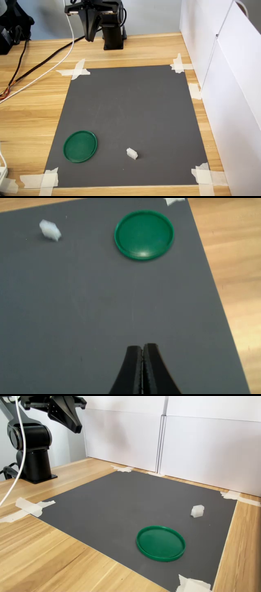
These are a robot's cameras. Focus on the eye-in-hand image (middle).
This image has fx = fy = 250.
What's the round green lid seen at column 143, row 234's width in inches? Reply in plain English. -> In reality, the round green lid seen at column 143, row 234 is 3.5 inches wide.
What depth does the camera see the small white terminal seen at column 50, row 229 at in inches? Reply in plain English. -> Relative to the camera, the small white terminal seen at column 50, row 229 sits at a depth of 14.4 inches.
